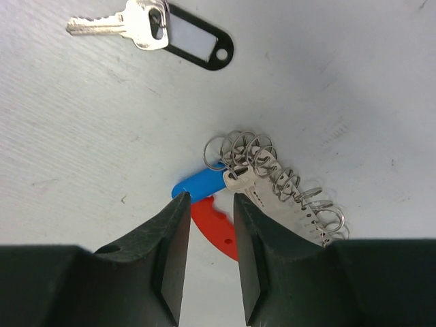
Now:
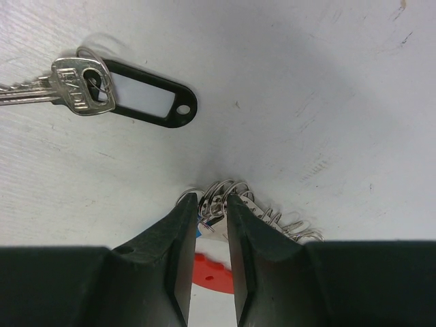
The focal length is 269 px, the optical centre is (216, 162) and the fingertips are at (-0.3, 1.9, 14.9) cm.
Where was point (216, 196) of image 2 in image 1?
[240, 147]
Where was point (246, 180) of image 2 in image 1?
[269, 134]
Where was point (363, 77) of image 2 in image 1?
[382, 39]
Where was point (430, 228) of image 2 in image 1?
out of view
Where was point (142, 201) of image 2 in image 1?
[177, 144]
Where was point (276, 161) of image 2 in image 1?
[298, 118]
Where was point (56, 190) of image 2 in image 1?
[110, 121]
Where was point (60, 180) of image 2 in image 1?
[115, 111]
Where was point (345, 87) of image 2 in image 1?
[364, 48]
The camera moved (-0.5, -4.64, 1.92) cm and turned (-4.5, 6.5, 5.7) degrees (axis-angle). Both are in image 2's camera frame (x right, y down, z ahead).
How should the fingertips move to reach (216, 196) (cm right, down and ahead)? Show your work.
Same point in image 1: (240, 147)
Lens distortion: small
With the camera's turn undone = (240, 147) rotated by (4.5, -6.5, -5.7) degrees = (207, 125)
Parallax in y = 125 - 196 = -71 px
Pixels from centre = 125 - 162 = -37 px
Depth = (focal length * move down - pixels from centre * move ahead) / parallax = (269 * (-4.64) - (-37) * 1.92) / (-71) = (-1248.16 - (-71.04)) / (-71) = -1177.12 / (-71) = 16.6 cm
Right of the camera = (x - centre x) * depth / focal length = (216 - 216) * 16.6 / 269 = 0.0 cm
Down from the camera = (y - centre y) * depth / focal length = (196 - 162) * 16.6 / 269 = 2.1 cm
From the fingertips = (right, down, depth) - fingertips = (0.0, 2.1, 16.6) - (-0.3, 1.9, 14.9) = (0.3, 0.2, 1.7) cm
Between the fingers? maybe
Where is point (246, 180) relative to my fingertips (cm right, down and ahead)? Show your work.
Same point in image 1: (269, 134)
Lens distortion: small
With the camera's turn undone = (269, 134) rotated by (4.5, -6.5, -5.7) degrees = (234, 109)
Parallax in y = 109 - 180 = -71 px
Pixels from centre = 109 - 162 = -53 px
Depth = (focal length * move down - pixels from centre * move ahead) / parallax = (269 * (-4.64) - (-53) * 1.92) / (-71) = (-1248.16 - (-101.76)) / (-71) = -1146.4 / (-71) = 16.1 cm
Right of the camera = (x - centre x) * depth / focal length = (246 - 216) * 16.1 / 269 = 1.8 cm
Down from the camera = (y - centre y) * depth / focal length = (180 - 162) * 16.1 / 269 = 1.1 cm
From the fingertips = (right, down, depth) - fingertips = (1.8, 1.1, 16.1) - (-0.3, 1.9, 14.9) = (2.1, -0.8, 1.2) cm
Between the fingers? maybe
